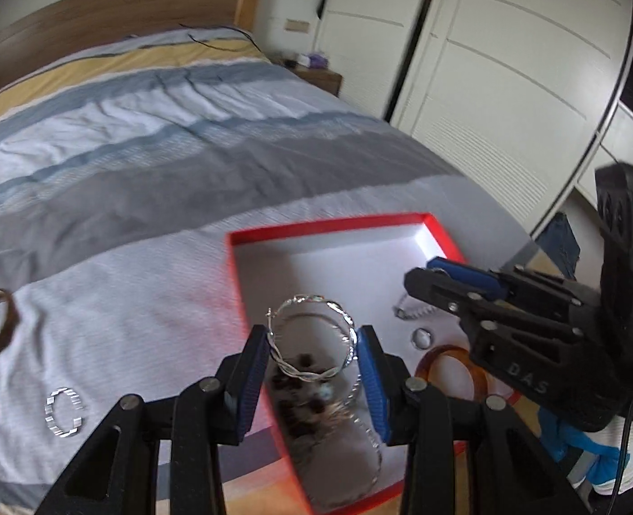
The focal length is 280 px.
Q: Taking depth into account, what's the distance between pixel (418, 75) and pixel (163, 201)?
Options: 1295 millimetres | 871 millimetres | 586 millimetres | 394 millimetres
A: 1295 millimetres
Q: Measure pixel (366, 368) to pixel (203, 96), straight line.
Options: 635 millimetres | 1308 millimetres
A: 635 millimetres
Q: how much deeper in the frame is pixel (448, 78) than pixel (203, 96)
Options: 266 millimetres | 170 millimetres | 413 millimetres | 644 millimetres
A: 413 millimetres
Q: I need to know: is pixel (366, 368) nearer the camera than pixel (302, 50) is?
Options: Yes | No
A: Yes
